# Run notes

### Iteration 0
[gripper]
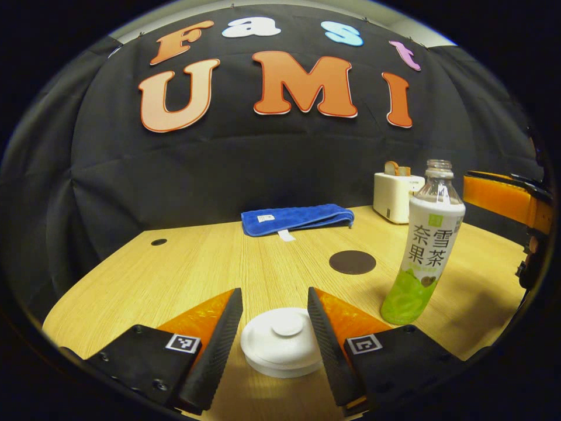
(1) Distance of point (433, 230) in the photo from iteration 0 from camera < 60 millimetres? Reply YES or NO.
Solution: NO

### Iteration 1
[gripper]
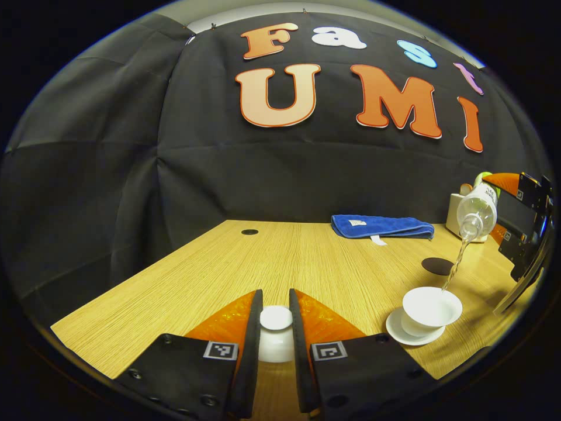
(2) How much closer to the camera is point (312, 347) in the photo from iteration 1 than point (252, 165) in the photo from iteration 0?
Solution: 533 millimetres

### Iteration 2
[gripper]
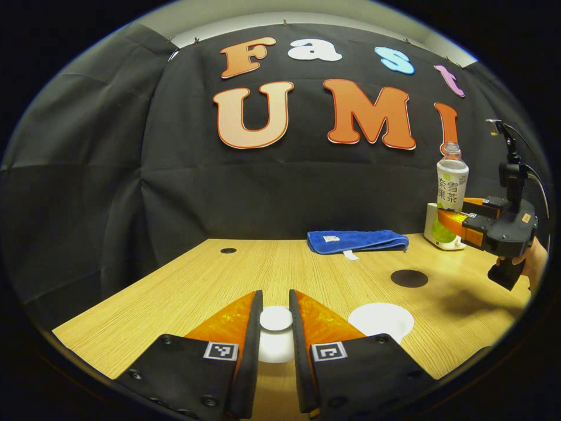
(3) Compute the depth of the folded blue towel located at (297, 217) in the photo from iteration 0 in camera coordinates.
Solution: 604 millimetres
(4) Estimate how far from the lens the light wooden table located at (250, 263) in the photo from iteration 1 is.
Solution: 388 millimetres

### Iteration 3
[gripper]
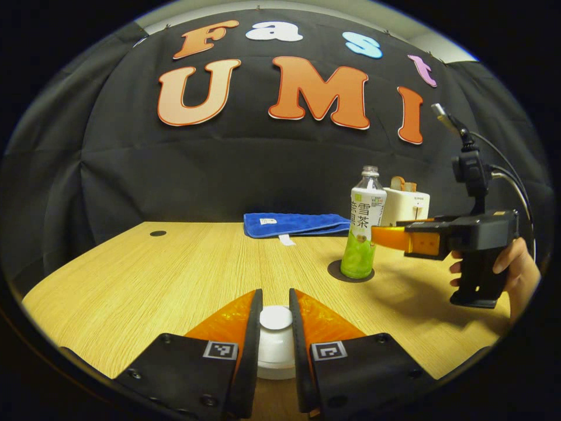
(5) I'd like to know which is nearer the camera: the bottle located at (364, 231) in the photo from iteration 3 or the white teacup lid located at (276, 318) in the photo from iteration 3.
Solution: the white teacup lid
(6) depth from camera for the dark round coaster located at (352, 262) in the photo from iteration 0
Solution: 354 millimetres
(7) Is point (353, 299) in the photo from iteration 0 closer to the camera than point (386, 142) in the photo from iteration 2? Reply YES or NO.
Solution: YES
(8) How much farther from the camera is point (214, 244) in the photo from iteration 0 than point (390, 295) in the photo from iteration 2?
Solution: 212 millimetres
